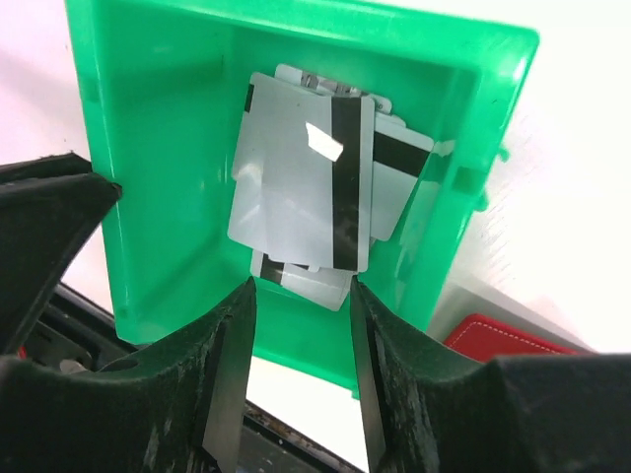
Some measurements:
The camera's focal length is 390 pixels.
the spot at (x=288, y=156) observed depth ... 180 millimeters
the spot at (x=4, y=302) camera range ... 115 millimeters
estimated depth of the spot at (x=376, y=143) ... 169 millimeters
the spot at (x=38, y=233) depth (from camera) ... 116 millimeters
camera range to the spot at (x=29, y=119) ... 223 millimeters
viewer distance to the spot at (x=105, y=32) ... 110 millimeters
the spot at (x=298, y=341) z distance from camera ... 197 millimeters
direct distance the spot at (x=288, y=156)–the spot at (x=298, y=341) ... 92 millimeters
